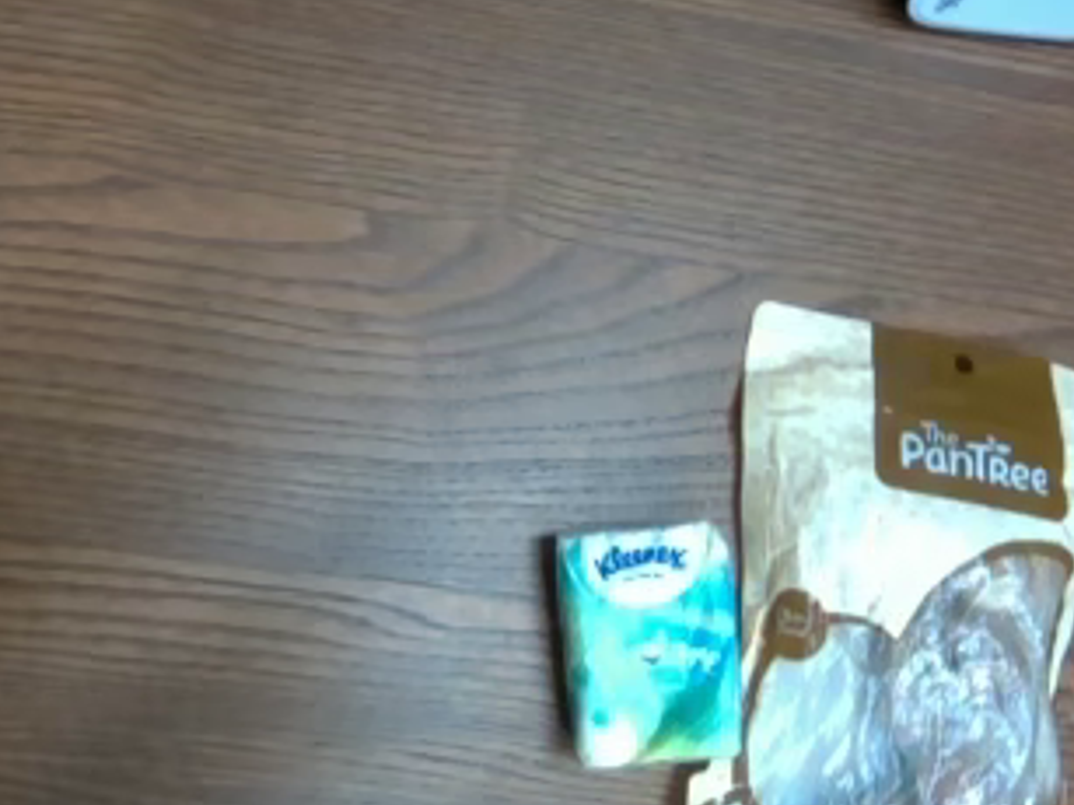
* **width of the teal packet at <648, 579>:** 54 mm
